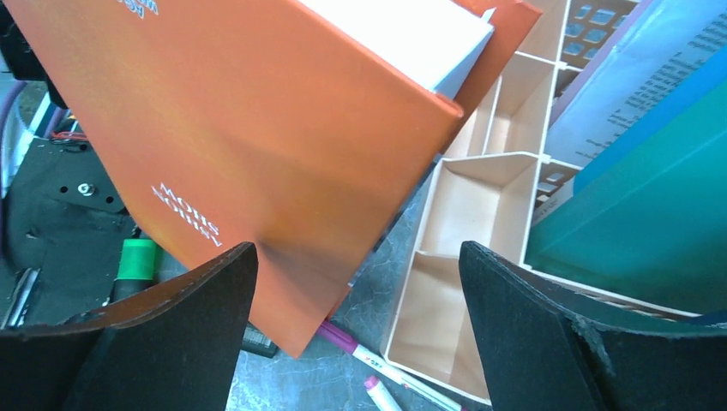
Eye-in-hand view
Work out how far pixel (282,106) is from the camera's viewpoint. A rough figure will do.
3 in

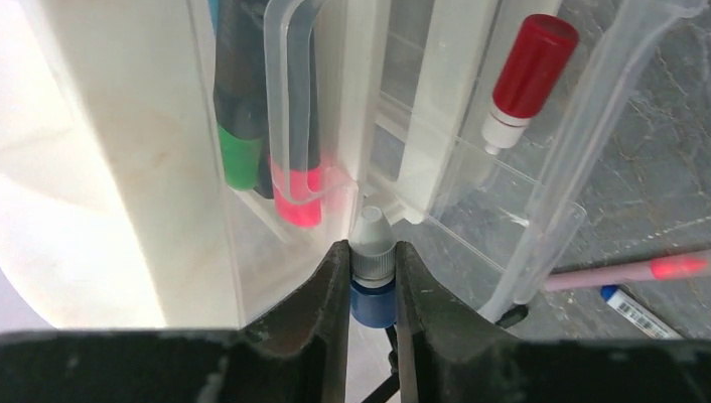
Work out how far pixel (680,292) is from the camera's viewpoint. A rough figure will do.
9 in

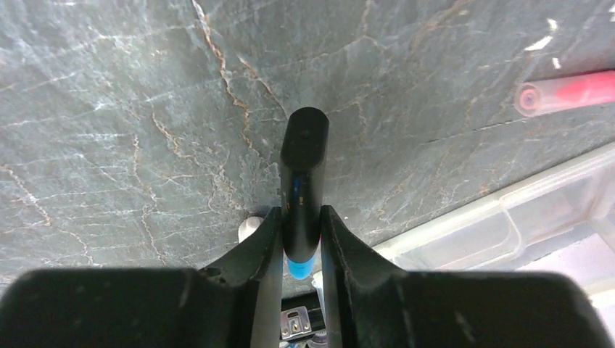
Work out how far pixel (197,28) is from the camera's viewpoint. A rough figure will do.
3 in

